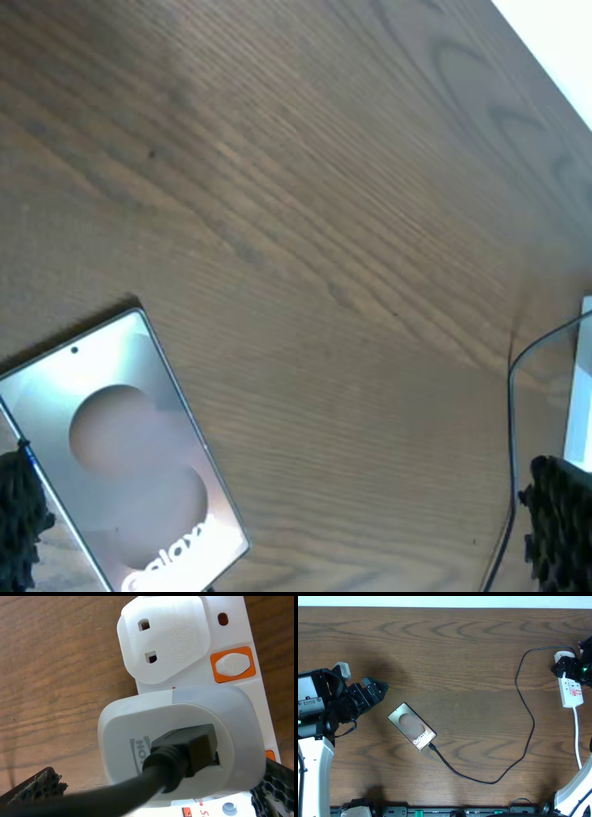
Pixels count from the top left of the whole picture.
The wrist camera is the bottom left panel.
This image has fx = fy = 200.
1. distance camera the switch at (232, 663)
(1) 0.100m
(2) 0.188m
1
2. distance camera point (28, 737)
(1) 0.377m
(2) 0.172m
2
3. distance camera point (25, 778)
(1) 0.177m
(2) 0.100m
1
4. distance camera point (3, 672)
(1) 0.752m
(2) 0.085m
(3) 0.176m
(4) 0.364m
3
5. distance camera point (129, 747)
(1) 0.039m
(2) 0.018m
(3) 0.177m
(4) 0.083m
4
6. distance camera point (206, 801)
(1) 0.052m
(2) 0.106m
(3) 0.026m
2
